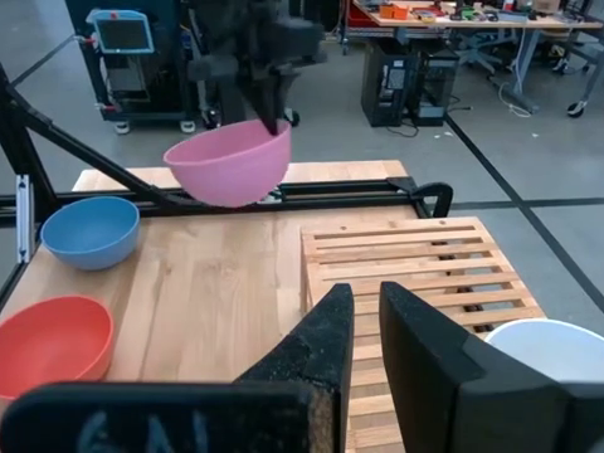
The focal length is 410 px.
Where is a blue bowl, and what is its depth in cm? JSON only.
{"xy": [88, 234], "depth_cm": 72.8}
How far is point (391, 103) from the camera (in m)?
3.110
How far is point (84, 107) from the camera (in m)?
3.206
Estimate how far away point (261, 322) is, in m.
0.626
